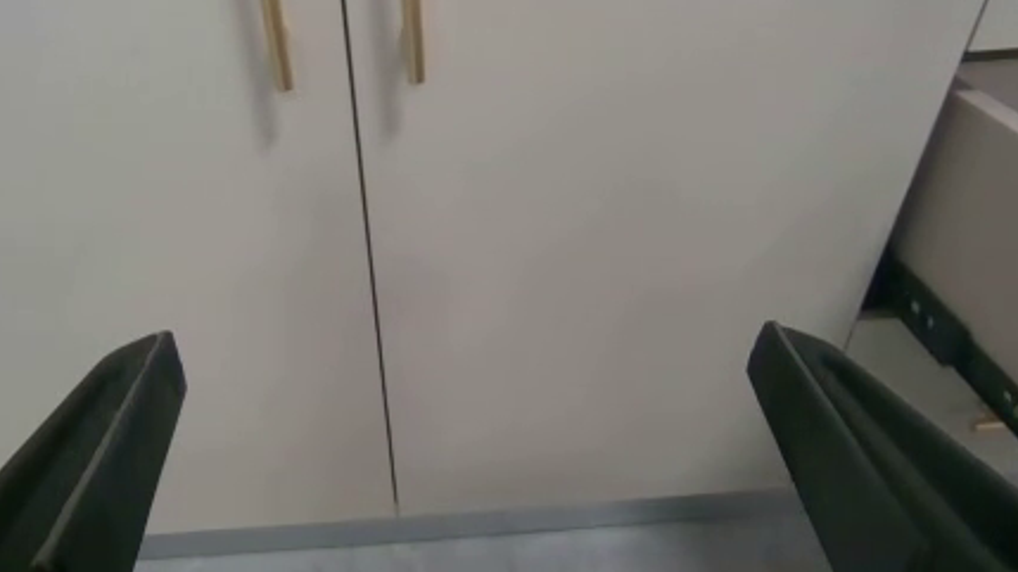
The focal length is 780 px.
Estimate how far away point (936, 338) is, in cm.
58.9
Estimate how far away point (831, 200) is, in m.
0.581
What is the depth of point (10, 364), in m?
0.618
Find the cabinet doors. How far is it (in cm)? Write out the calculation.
Location: (608, 191)
Opposite edges: (371, 232), (886, 232)
Size in pixels = 886 - 371 = 515 px
True size ≈ 40.0 cm
Distance = focal length · true size / size in pixels = 780 · 40.0 / 515 = 60.6 cm
